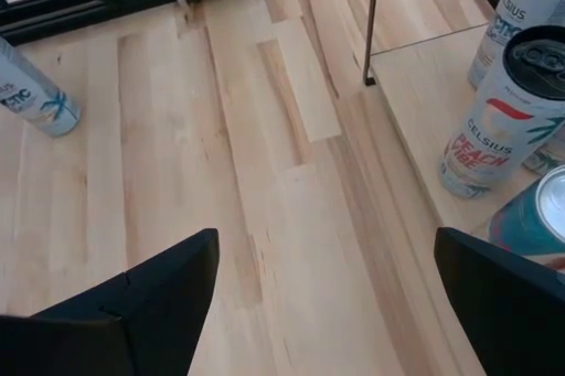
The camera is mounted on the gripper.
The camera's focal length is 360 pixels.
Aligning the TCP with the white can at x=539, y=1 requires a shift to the right.
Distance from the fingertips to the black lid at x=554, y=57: 19 cm.
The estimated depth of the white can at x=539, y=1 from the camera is 27 cm.
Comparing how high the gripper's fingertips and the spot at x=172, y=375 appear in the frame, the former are higher.
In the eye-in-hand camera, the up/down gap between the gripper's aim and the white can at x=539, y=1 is 9 cm up.
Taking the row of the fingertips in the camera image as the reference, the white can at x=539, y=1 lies above it.
